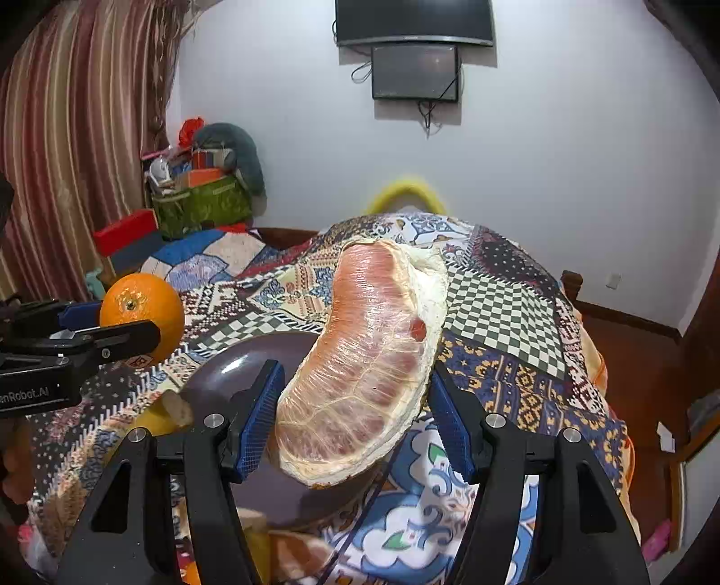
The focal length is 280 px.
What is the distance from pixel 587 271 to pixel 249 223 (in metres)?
2.036

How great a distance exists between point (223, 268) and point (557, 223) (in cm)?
145.2

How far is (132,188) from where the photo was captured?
3.987 feet

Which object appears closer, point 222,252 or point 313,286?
point 313,286

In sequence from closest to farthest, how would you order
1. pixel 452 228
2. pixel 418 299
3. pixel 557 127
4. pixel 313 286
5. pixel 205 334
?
pixel 418 299, pixel 205 334, pixel 313 286, pixel 452 228, pixel 557 127

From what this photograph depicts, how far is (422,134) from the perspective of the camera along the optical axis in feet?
3.583

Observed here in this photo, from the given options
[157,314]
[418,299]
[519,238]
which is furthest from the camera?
[519,238]

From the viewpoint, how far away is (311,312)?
1.184ft

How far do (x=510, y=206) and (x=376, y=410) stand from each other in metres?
1.346

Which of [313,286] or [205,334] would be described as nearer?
[205,334]

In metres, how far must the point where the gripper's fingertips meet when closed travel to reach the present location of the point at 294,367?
0.141

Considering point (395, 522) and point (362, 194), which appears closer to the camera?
point (395, 522)

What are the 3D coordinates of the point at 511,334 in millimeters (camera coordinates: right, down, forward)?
(192, 43, 294)

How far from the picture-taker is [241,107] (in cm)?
128.6

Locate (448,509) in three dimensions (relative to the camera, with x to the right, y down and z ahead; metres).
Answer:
(0.065, 0.142, 0.140)

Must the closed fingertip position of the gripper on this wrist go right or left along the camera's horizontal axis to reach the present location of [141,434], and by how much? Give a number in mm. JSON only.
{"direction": "left", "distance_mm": 64}

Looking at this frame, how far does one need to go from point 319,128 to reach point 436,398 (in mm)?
1477

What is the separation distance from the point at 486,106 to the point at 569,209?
0.617 metres

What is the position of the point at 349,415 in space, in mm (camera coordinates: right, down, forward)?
(-1, 42, 94)

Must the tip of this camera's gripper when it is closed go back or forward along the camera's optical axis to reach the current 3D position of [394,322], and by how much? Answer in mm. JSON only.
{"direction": "back", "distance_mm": 23}

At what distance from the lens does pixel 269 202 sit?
1598mm

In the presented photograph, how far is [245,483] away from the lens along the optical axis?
0.161 m

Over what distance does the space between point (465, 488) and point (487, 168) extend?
50.56 inches

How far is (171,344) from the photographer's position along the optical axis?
0.470 ft

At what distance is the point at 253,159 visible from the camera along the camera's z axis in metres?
1.379

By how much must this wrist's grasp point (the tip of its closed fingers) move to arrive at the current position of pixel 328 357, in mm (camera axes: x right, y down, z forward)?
(-10, -14, -24)

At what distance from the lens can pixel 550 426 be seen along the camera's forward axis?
0.183 meters
